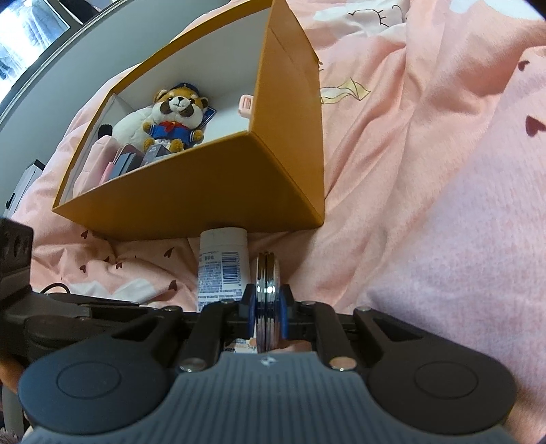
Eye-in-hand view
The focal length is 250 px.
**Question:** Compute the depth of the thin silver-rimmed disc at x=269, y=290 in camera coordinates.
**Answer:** 126 mm.

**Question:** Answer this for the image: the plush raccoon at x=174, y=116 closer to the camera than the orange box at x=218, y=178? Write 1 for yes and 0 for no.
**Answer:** 0

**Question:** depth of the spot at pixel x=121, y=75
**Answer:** 386 mm.

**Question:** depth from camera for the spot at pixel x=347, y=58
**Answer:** 233 mm.

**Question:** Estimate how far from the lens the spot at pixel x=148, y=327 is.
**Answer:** 75 mm.

